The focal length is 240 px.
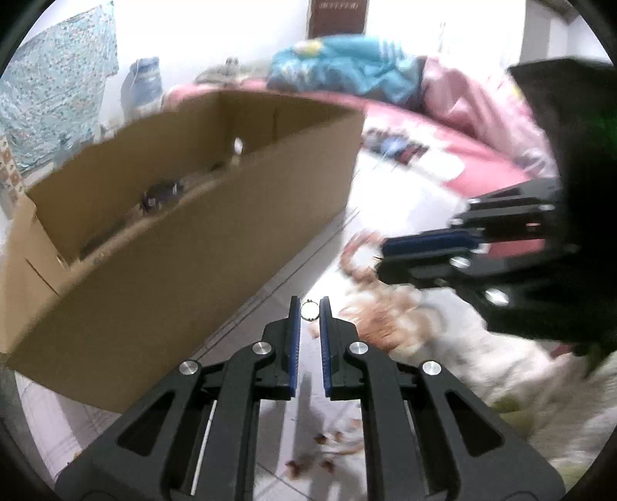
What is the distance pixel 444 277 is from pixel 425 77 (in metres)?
0.646

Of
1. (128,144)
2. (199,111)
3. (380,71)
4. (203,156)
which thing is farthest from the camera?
(380,71)

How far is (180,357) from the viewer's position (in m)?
0.130

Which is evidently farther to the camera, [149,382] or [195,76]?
[195,76]

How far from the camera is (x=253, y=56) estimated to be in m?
1.837

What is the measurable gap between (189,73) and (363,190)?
7.068 ft

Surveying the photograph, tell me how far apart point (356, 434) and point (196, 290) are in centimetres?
13.3

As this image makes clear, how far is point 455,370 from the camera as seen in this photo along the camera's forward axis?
0.464 ft

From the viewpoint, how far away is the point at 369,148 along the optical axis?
13.56 inches

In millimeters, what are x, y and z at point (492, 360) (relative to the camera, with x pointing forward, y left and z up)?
(142, -159, -101)

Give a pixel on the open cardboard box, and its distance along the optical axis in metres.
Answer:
(185, 239), 0.092 metres

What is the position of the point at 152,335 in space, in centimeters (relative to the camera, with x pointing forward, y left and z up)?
(9.8, 8.4, -4.7)

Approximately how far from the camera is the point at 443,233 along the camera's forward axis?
116mm

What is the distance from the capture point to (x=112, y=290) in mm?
68

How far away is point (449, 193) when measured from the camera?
0.885 feet

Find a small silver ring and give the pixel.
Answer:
(309, 310)

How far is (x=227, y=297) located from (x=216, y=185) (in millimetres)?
84

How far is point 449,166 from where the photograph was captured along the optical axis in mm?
310

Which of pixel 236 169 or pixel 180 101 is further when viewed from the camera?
pixel 180 101
